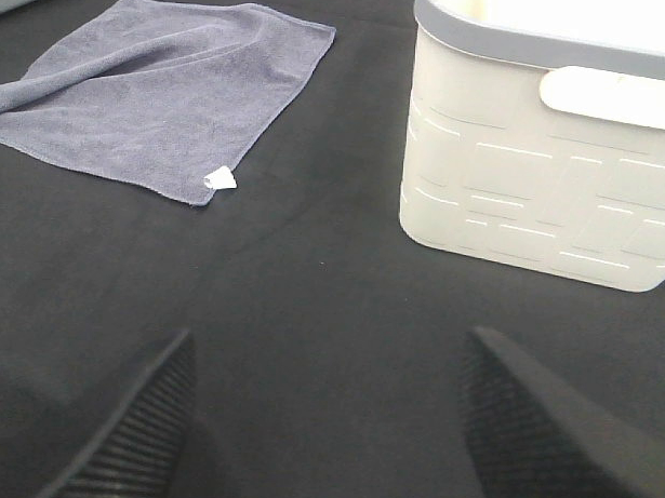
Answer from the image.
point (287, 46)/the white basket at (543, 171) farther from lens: point (287, 46)
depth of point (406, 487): 34.2 centimeters
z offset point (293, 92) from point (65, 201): 10.2 centimeters
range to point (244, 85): 59.4 centimeters
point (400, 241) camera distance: 46.4 centimeters
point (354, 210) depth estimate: 48.5 centimeters
